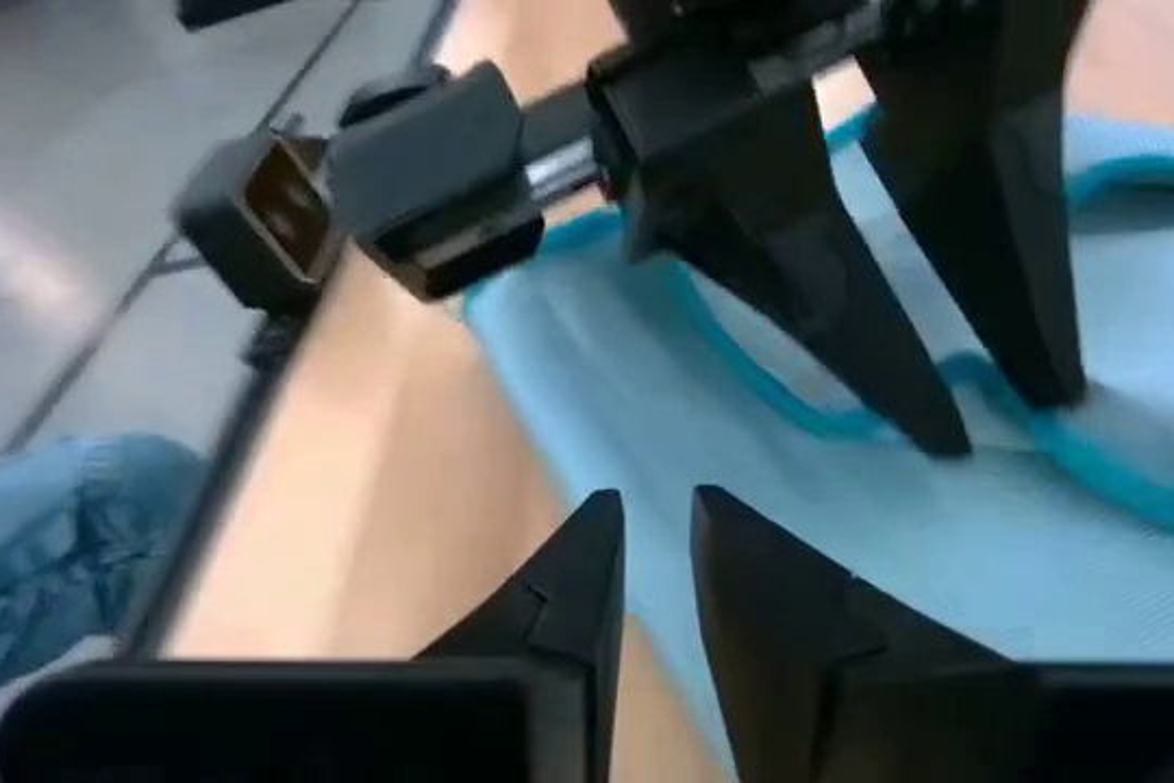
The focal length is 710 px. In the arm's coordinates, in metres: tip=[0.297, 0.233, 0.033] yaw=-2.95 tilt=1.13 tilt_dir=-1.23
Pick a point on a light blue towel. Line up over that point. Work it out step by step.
Light blue towel: pixel (1083, 544)
Spot straight below the gripper: (703, 629)
Error right in the picture ≈ 0.071 m
Error up in the picture ≈ 0.006 m
Picture right, in the arm's axes = (cos(yaw), sin(yaw)) = (cos(-2.95), sin(-2.95)) = (-0.982, -0.190)
Picture up, in the arm's axes = (-sin(yaw), cos(yaw)) = (0.190, -0.982)
Move = error right * picture right + error up * picture up = 0.071 * (-0.982, -0.190) + 0.006 * (0.190, -0.982) = (-0.069, -0.019) m
Target = tip + move = (0.297, 0.233) + (-0.069, -0.019) = (0.228, 0.214) m
Distance to move = sqrt((-0.069)^2 + (-0.019)^2) = 0.072 m
Already lined up (within 0.02 m)? 0.072 >= 0.02, so no
